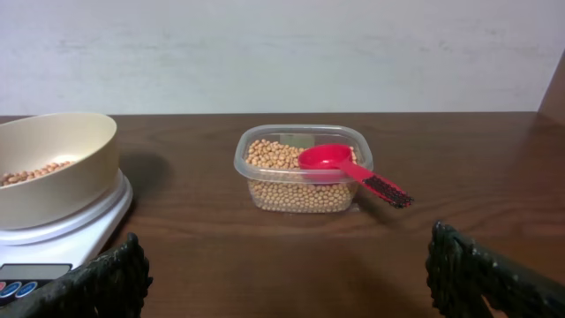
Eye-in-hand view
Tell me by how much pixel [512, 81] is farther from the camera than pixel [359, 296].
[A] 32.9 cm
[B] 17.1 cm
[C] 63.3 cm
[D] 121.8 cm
[A]
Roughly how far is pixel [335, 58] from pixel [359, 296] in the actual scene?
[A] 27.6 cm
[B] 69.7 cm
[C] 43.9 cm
[C]
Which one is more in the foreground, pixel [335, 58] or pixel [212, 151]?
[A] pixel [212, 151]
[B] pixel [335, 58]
[A]
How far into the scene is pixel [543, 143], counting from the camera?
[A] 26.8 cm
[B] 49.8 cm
[B]
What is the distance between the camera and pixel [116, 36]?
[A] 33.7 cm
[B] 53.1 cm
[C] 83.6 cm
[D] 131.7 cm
[B]
